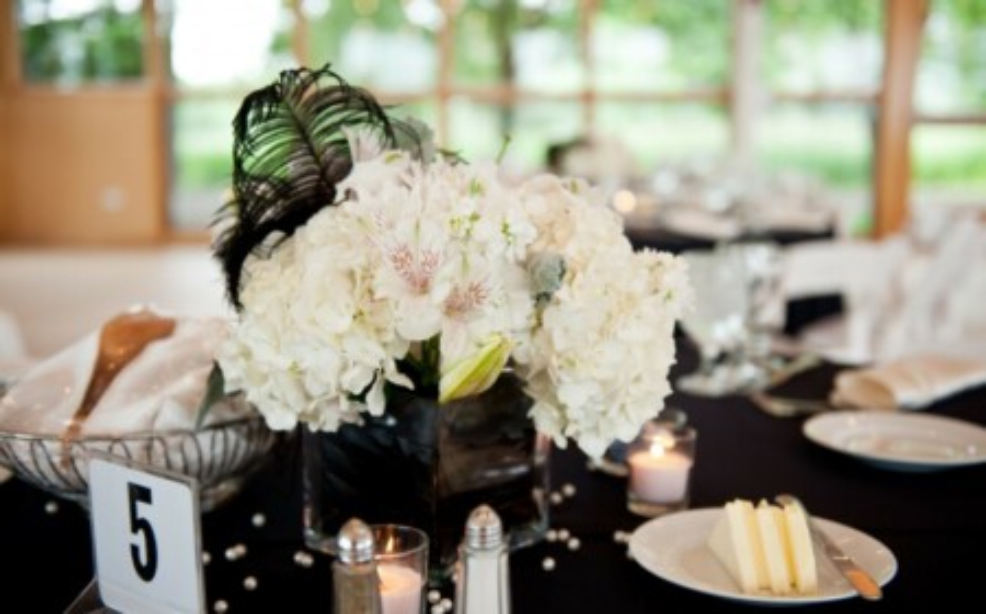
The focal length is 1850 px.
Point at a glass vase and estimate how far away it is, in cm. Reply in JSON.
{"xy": [432, 470], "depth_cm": 129.5}
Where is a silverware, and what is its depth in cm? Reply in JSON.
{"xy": [838, 555], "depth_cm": 129.3}
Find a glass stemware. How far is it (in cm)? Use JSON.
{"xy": [713, 321], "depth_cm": 191.7}
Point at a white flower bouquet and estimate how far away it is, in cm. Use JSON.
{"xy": [430, 275], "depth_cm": 121.5}
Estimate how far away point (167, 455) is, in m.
1.34
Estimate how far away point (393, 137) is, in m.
1.34
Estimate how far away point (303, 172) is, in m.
1.32
